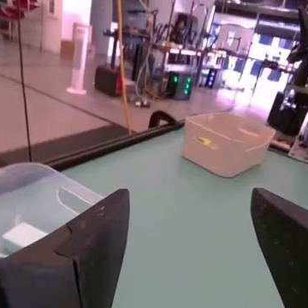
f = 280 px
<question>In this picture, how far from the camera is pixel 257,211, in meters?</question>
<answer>0.096 m</answer>
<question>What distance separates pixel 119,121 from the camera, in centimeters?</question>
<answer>328.2 cm</answer>
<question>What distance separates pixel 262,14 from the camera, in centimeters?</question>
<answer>377.6 cm</answer>
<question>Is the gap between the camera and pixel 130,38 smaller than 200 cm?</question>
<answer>no</answer>
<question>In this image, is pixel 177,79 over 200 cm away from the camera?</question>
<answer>yes</answer>
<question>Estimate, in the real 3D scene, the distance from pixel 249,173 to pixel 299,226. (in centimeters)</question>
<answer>54.0 cm</answer>
